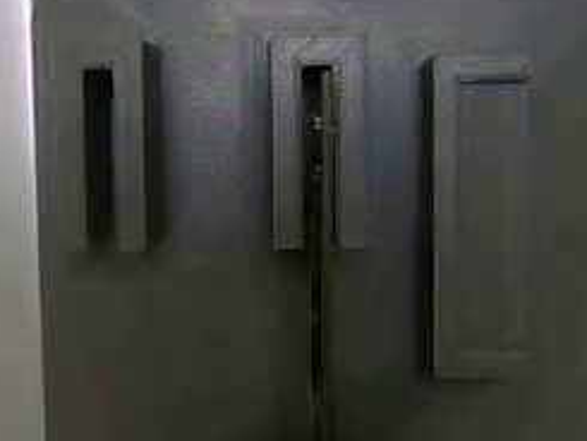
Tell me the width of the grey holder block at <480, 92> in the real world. 1.8 cm
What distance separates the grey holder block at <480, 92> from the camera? 16.7 cm
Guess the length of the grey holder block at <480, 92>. 5.7 cm
